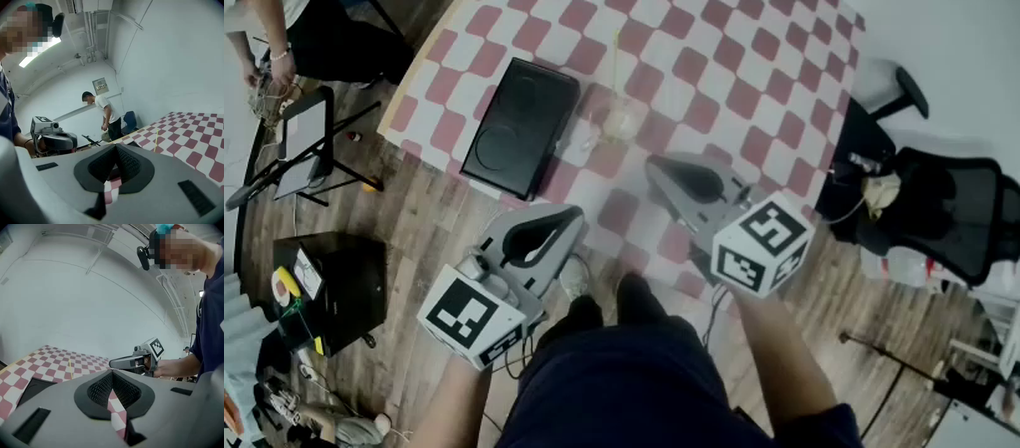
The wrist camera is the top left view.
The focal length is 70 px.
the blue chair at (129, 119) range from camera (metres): 1.79
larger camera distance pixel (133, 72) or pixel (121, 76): pixel (121, 76)
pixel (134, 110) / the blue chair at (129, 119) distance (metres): 0.38
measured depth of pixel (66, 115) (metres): 2.28
